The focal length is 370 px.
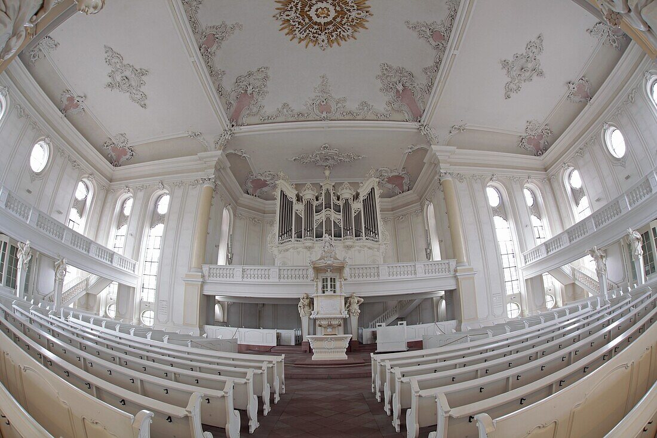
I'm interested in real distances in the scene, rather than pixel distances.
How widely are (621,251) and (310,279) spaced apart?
11016 mm

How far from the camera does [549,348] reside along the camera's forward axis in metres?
4.86

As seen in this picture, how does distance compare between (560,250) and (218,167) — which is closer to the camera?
(560,250)

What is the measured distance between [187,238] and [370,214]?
8.61m

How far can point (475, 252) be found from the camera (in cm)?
1579

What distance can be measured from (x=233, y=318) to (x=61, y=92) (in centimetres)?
1224

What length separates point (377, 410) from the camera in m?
4.93

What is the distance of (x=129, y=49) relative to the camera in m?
13.1

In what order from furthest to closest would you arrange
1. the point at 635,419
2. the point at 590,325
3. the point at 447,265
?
the point at 447,265 → the point at 590,325 → the point at 635,419

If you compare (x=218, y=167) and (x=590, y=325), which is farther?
(x=218, y=167)

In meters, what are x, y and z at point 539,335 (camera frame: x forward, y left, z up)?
(6.74, -3.88, -2.15)

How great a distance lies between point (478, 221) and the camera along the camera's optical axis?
16.4 metres

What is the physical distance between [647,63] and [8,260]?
21.1 m

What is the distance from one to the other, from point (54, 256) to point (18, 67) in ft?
20.6

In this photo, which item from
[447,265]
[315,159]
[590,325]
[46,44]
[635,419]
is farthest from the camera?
[315,159]

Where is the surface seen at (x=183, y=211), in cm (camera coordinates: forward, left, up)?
(1691, 672, 33)

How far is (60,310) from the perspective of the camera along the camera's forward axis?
37.4 ft

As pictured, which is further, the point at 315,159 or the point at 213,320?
the point at 315,159

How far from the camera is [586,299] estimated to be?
504 inches

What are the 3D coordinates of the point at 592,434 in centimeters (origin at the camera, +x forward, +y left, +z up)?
(281, -203, -165)

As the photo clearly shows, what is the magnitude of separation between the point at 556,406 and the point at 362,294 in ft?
41.3

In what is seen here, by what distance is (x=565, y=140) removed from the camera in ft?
53.2

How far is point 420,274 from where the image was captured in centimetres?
1521
